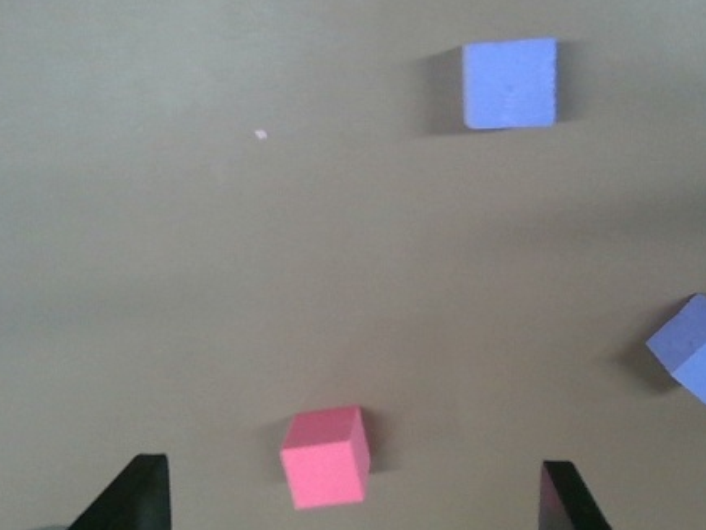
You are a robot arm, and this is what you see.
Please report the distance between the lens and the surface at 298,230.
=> 0.533 meters
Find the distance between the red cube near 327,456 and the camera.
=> 0.525 meters
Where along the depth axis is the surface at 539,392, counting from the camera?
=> 0.554 meters
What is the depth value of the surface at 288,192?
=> 0.524 meters
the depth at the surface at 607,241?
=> 0.507 meters
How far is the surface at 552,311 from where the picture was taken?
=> 0.530 meters
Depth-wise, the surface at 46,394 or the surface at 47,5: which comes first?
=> the surface at 47,5
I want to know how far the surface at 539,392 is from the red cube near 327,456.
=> 0.194 meters
